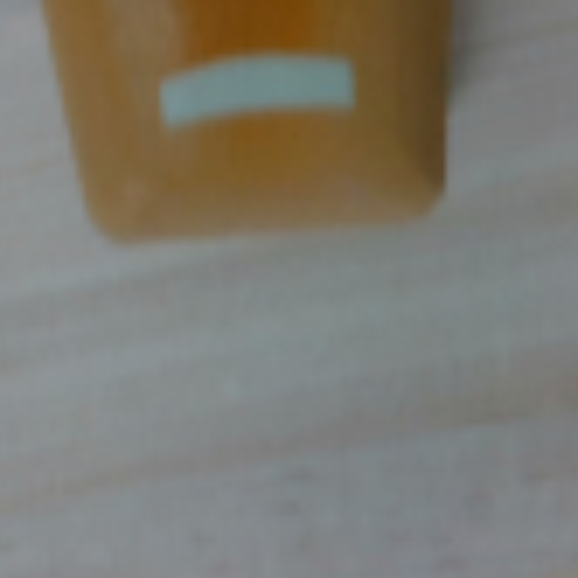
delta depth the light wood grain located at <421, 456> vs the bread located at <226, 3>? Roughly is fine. 7 cm
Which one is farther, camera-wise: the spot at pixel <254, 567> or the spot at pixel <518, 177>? The spot at pixel <254, 567>
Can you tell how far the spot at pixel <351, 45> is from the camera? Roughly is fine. 9 cm
